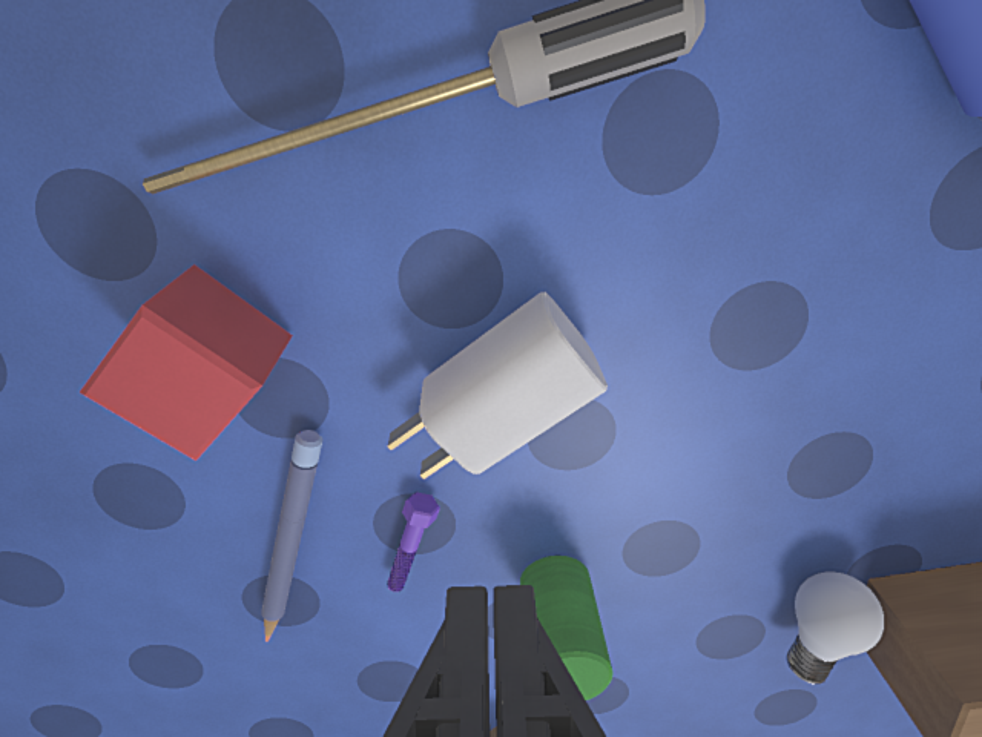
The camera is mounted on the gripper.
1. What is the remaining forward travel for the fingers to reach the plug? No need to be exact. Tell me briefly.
54 mm ahead.
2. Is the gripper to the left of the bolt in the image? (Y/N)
N
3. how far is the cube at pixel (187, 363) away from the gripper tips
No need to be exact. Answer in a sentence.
I'd put it at 83 mm.
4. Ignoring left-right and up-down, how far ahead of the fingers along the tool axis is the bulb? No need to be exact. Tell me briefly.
69 mm or so.
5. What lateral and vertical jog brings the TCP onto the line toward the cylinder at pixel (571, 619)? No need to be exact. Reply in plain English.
25 mm to the right and 71 mm down to line up with the cylinder at pixel (571, 619).
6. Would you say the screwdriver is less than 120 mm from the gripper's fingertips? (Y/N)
Y
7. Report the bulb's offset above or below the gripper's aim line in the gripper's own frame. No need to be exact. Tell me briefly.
Around 84 mm down, I think.
